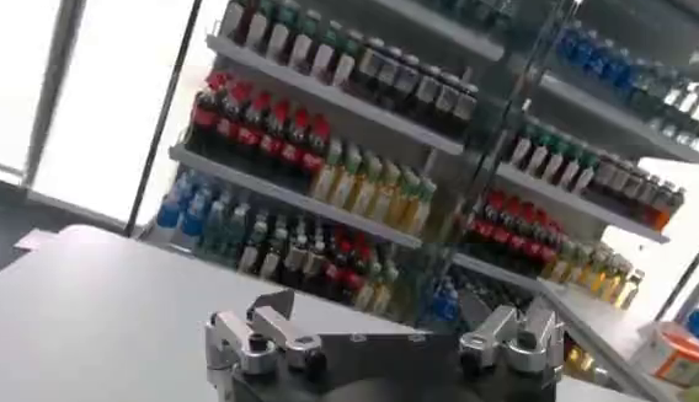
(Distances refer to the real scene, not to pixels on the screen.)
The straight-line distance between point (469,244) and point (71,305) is 1.33 m.
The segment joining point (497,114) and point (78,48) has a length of 1.72 m.
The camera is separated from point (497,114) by 1.27 m.
